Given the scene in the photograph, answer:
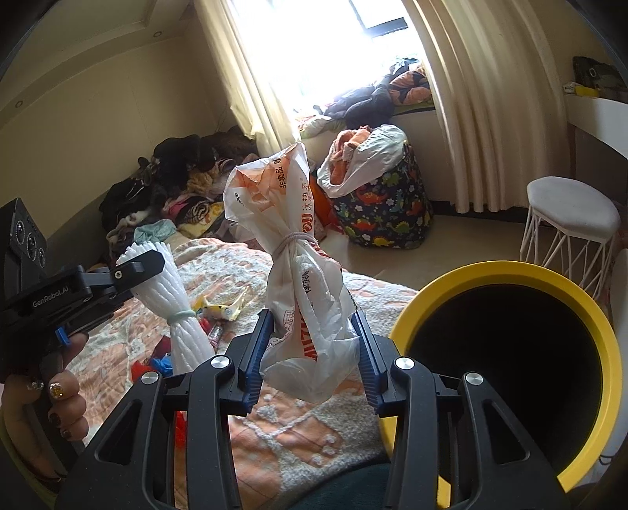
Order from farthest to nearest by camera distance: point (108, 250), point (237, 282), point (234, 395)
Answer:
point (108, 250)
point (237, 282)
point (234, 395)

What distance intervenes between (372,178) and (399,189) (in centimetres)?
13.9

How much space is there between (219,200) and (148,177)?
2.042 feet

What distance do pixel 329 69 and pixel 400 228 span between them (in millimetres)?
1782

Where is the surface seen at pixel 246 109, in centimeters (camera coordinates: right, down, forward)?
(-53.2, -120.1, 163.4)

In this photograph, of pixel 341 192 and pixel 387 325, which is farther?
pixel 341 192

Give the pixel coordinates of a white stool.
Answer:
[568,232]

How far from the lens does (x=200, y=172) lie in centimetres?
151.4

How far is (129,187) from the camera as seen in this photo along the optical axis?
1.429 m

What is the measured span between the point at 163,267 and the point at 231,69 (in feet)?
6.699

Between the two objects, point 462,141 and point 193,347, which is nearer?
point 193,347

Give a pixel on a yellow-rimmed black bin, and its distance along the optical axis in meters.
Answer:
(506, 274), 0.210 meters

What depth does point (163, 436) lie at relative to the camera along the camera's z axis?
49mm

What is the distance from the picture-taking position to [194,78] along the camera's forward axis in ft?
6.334

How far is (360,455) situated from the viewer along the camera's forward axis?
0.563 feet

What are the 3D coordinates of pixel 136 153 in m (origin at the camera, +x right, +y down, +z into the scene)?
(-1.731, -1.029, 1.740)

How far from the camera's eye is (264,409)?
213 mm

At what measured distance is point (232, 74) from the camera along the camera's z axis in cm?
144.5

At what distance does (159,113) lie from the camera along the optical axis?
1.802m

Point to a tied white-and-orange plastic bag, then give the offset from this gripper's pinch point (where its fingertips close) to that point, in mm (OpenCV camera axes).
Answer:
[302, 283], offset (-6, -25, -18)
